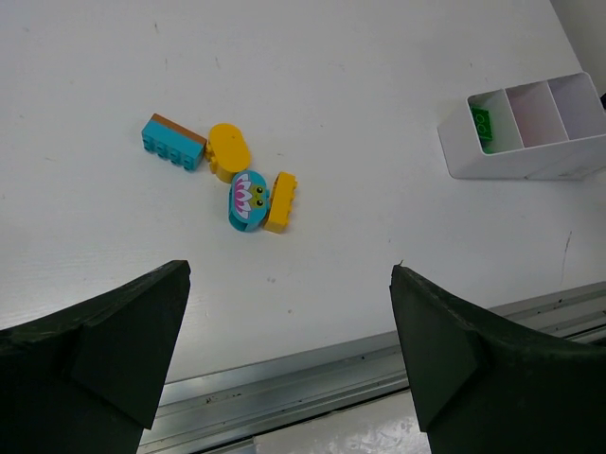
point <193, 408> z-depth: 36.0 centimeters
point <417, 62> distance from point <176, 400>: 58.5 centimeters
depth reading for point <417, 62>: 59.8 centimeters
point <174, 43> distance from lens: 47.5 centimeters
d(point <65, 161>, point <193, 408>): 28.8 centimeters
distance from camera to point <176, 400>: 35.8 centimeters
point <65, 161> distance to camera: 39.0 centimeters
